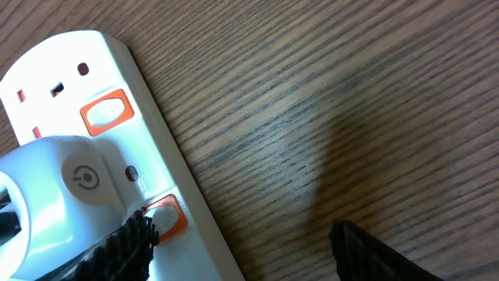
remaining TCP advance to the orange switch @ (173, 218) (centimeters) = 1.1
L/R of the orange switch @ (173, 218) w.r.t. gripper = left
